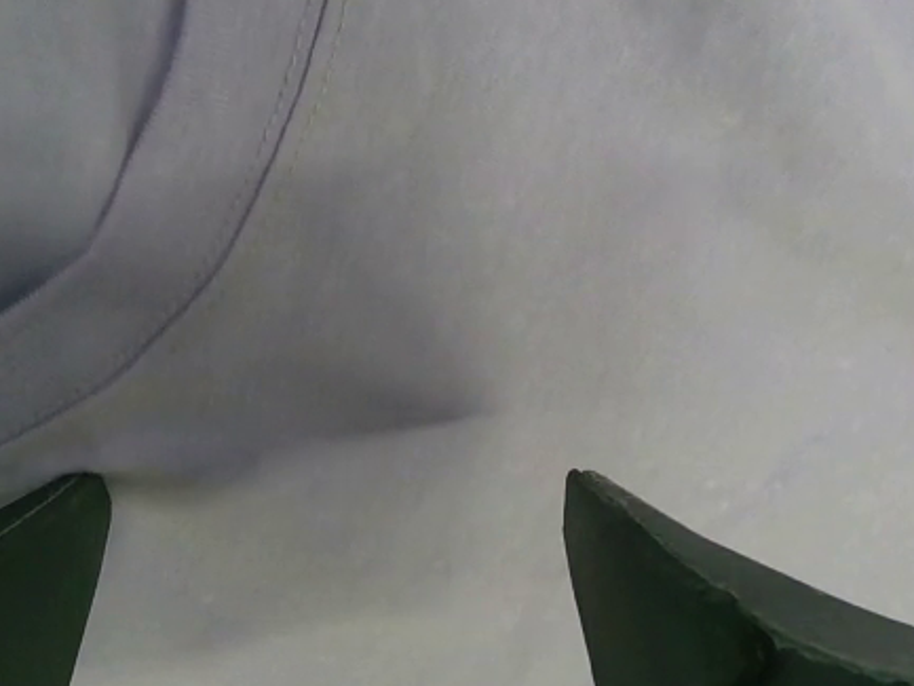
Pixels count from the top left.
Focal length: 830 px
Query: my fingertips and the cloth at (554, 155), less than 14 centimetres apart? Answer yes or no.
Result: yes
